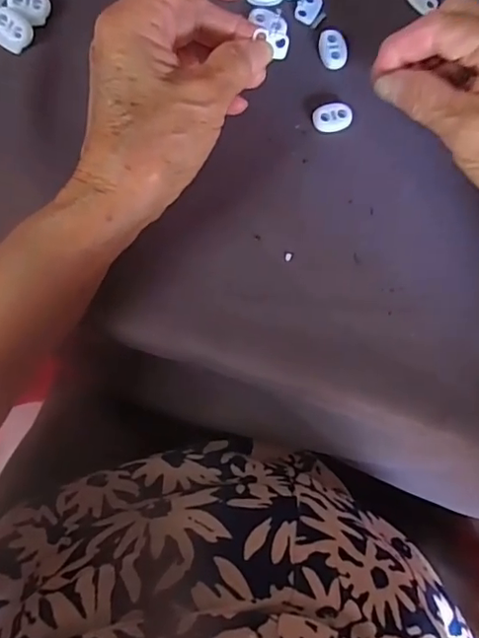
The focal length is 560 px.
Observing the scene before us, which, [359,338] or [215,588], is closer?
[215,588]

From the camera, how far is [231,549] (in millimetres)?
280

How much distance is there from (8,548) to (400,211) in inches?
11.47

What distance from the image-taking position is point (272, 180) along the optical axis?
31.0 centimetres

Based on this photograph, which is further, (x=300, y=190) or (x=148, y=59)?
(x=300, y=190)

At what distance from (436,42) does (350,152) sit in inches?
2.80

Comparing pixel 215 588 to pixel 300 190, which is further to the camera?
pixel 300 190

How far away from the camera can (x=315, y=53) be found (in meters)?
0.319

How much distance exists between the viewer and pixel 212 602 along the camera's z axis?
0.265 meters

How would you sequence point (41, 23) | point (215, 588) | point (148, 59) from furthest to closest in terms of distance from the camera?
point (41, 23), point (215, 588), point (148, 59)

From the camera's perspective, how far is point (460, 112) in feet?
0.860

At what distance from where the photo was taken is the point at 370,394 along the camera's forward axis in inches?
12.18

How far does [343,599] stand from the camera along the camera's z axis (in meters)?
0.273

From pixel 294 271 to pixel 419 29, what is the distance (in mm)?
134

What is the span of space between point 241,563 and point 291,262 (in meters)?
0.155

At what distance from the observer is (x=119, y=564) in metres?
0.276

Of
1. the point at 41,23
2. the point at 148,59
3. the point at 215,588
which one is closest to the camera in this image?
the point at 148,59

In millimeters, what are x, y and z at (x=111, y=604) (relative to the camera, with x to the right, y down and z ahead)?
(-61, 136, 269)

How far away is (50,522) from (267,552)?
128 millimetres

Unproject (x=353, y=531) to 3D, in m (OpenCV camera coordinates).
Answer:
(0.063, 0.117, 0.309)

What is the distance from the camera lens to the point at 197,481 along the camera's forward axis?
334 millimetres

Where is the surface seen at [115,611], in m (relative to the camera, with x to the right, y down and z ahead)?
(-0.059, 0.139, 0.268)

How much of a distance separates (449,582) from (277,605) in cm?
17.4
